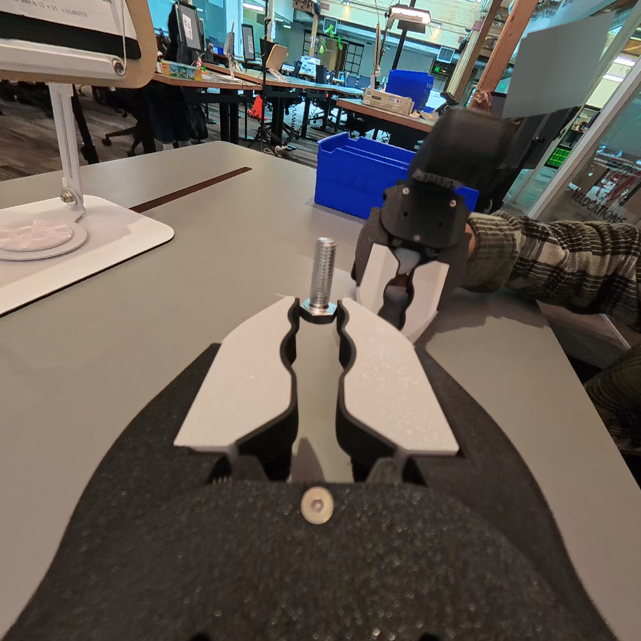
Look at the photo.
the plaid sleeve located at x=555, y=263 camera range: 33.8 cm
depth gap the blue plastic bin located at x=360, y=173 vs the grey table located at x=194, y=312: 20.4 cm
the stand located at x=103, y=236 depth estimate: 30.9 cm
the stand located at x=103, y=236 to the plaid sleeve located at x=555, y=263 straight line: 54.5 cm
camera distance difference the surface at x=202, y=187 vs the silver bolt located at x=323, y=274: 35.8 cm
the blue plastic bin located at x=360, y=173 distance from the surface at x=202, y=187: 27.8 cm
